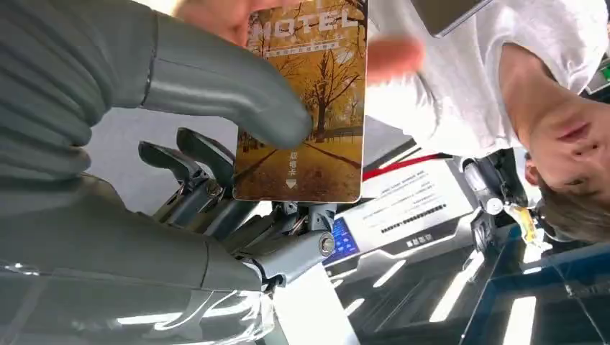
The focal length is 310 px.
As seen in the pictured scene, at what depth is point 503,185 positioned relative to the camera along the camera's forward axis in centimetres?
159.6

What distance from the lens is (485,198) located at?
1617 mm

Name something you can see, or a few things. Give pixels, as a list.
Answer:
- card (306,100)

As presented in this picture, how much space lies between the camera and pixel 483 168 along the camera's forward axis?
1640 millimetres

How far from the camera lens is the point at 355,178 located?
11.2 centimetres

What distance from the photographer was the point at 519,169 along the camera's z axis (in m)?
1.56
